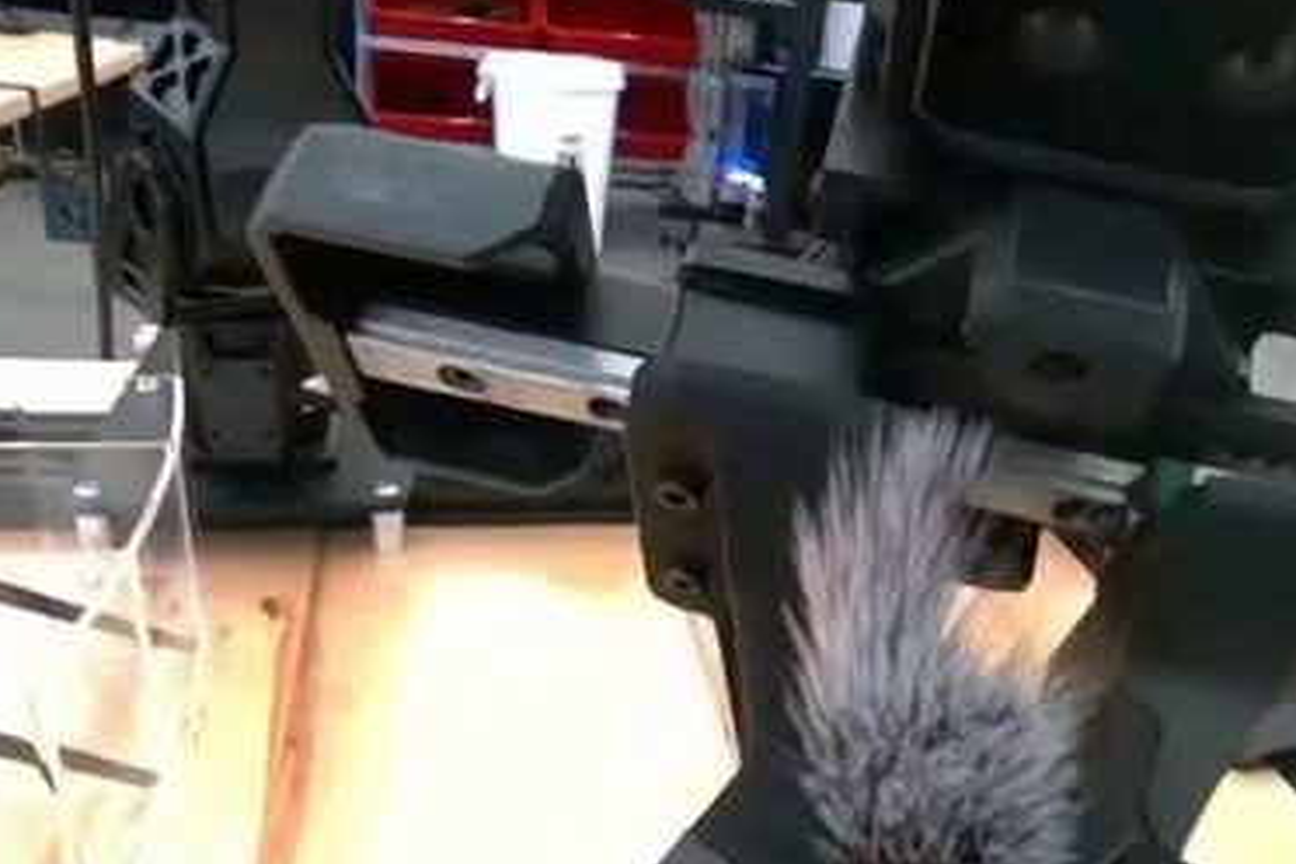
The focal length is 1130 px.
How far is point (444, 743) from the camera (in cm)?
35.9
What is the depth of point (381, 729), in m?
0.360
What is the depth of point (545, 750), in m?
0.362
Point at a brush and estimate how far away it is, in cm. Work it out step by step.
Position in the image: (928, 810)
Opposite edges: (799, 747), (1071, 747)
Apparent size = 1071 - 799 = 272 px
True size ~ 2.1 cm
Depth = focal length * true size / apparent size = 1130 * 2.1 / 272 = 8.7 cm
